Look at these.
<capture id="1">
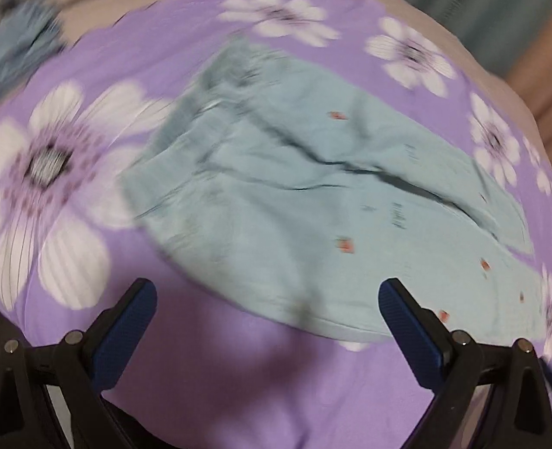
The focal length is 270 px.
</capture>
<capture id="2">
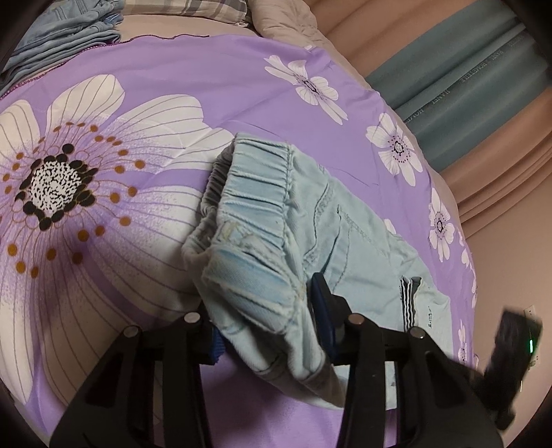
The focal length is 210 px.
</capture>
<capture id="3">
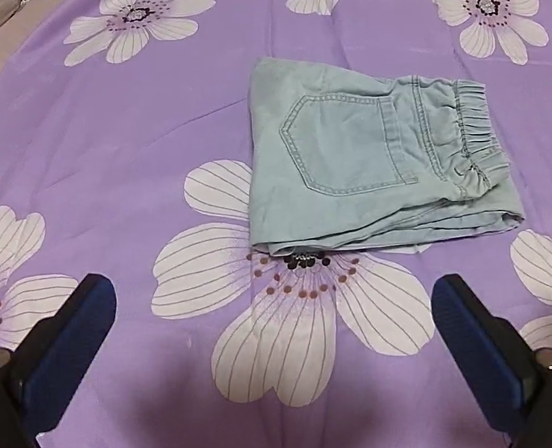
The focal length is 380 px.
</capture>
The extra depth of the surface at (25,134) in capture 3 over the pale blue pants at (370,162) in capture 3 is 4.9 centimeters.
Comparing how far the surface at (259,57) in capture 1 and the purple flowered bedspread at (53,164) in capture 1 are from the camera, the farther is the surface at (259,57) in capture 1.
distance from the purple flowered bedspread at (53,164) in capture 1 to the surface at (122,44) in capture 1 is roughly 17.7 centimeters
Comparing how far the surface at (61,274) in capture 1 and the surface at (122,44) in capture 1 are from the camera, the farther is the surface at (122,44) in capture 1.
